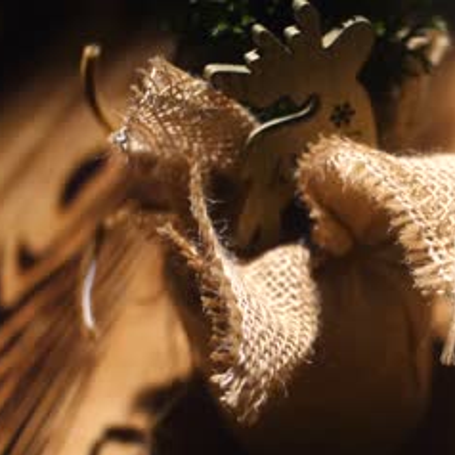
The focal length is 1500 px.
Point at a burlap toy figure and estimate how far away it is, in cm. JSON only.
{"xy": [310, 293], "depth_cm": 43.1}
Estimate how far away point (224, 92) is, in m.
0.423
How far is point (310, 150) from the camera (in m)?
0.427
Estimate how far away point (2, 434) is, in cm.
50.8
